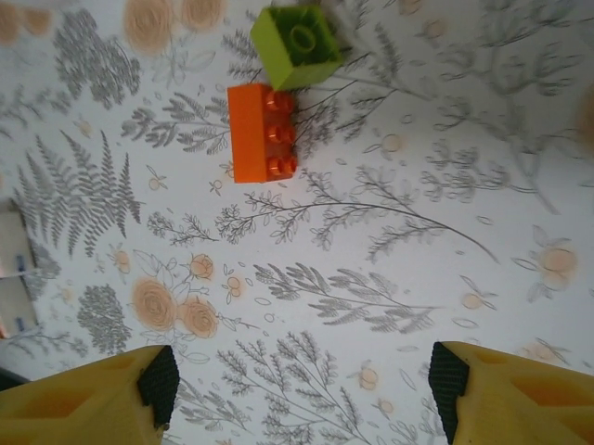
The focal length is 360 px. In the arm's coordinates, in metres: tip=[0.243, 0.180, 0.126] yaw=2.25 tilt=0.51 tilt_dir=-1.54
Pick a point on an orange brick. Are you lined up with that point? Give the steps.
Orange brick: at (262, 133)
Spot straight below the gripper: (385, 260)
Offset right in the image ≈ -0.054 m
Offset up in the image ≈ 0.067 m
Image right, in the arm's axes = (cos(yaw), sin(yaw)) = (cos(2.25), sin(2.25)) = (-0.628, 0.778)
Image up, in the arm's axes = (-sin(yaw), cos(yaw)) = (-0.778, -0.628)
Move = offset right · image right + offset up · image up = -0.054 · (-0.628, 0.778) + 0.067 · (-0.778, -0.628) = (-0.018, -0.084) m
Goal = tip + move = (0.243, 0.180) + (-0.018, -0.084) = (0.225, 0.096) m
Distance to move = √((-0.018)² + (-0.084)²) = 0.086 m
Lined up (within 0.02 m)? 0.086 ≥ 0.02, so no
